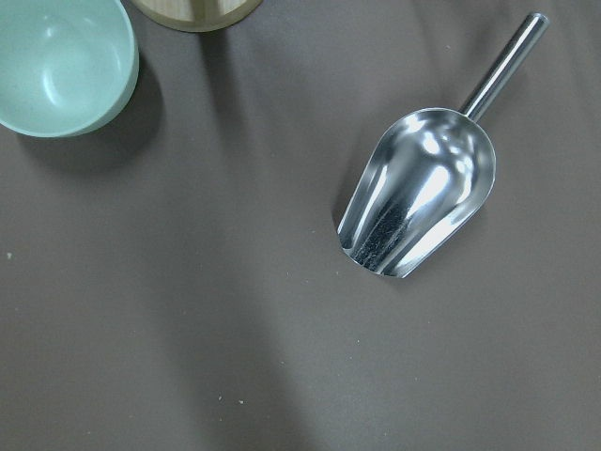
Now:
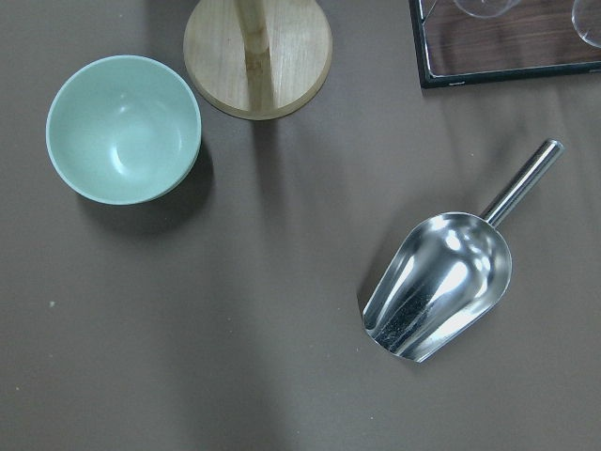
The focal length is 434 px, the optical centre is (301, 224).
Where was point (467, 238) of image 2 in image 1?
[445, 138]
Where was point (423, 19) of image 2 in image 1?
out of view
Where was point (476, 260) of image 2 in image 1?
[457, 162]
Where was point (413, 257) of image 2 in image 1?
[387, 167]
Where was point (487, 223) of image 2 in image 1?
[467, 117]
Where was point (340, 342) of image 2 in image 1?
[318, 266]
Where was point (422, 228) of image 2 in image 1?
[395, 133]
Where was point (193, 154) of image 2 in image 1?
[130, 70]
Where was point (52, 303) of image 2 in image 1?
[9, 255]
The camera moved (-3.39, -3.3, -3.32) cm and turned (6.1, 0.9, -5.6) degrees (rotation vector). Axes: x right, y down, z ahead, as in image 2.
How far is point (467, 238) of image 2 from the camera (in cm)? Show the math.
In image 1: (445, 138)
Lens distortion: small
Without the rotation = (445, 138) rotated by (-6.1, -0.9, 5.6) degrees = (441, 199)
Parallax in y = 199 - 238 = -39 px
Pixels from centre = 199 - 224 = -25 px
Depth = (focal length × move down - pixels from centre × move ahead) / parallax = (434 × (-3.3) - (-25) × (-3.32)) / (-39) = (-1432.2 - 83) / (-39) = -1515.2 / (-39) = 38.9 cm
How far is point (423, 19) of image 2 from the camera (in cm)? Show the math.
In image 1: out of view, so can't triangulate
Estimated depth ≈ 44.1 cm
